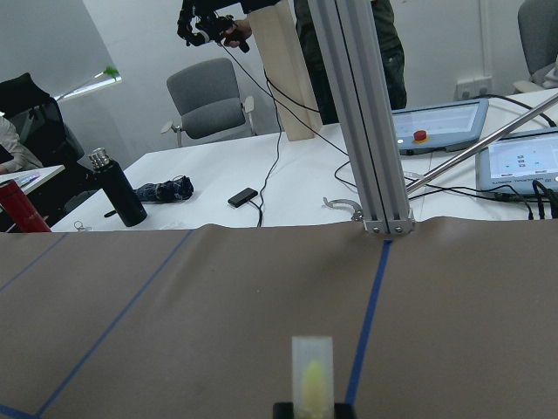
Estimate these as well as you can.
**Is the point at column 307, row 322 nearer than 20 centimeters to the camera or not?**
nope

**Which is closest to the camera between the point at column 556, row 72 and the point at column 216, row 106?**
the point at column 556, row 72

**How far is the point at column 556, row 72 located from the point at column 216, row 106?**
182 centimeters

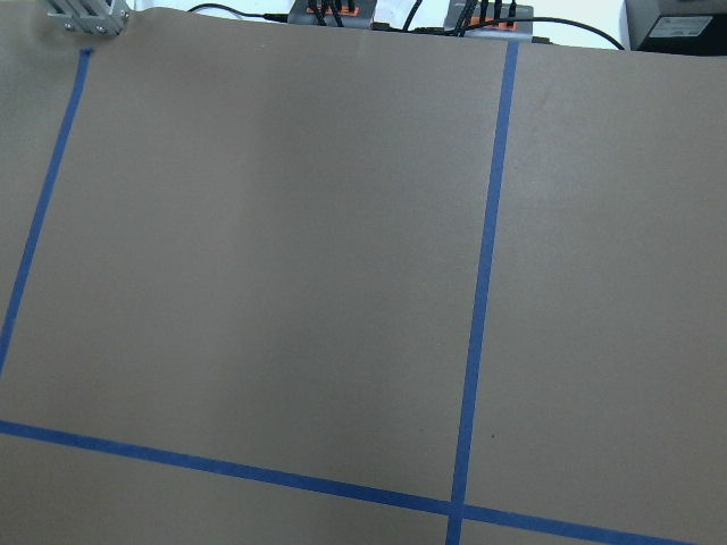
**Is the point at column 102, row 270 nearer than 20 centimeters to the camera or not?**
nope

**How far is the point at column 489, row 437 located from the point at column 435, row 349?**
8 centimeters

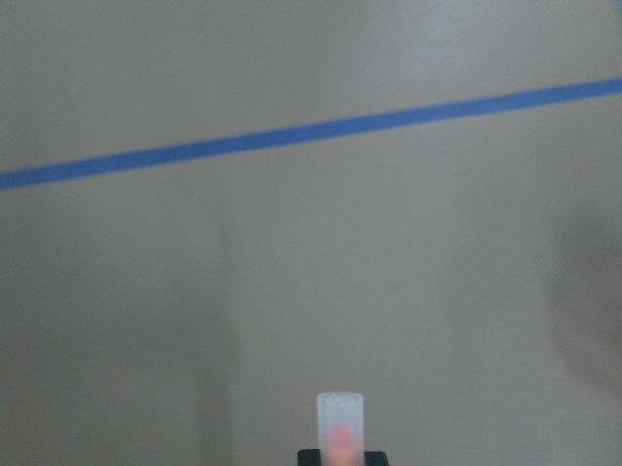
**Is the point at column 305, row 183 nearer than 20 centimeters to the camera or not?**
nope

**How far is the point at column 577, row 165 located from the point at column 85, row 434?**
35 centimeters

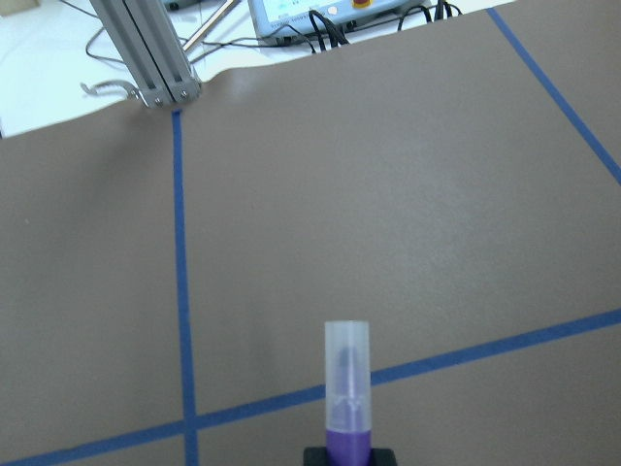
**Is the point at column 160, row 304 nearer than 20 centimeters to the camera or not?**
nope

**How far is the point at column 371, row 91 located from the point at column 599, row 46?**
25 centimeters

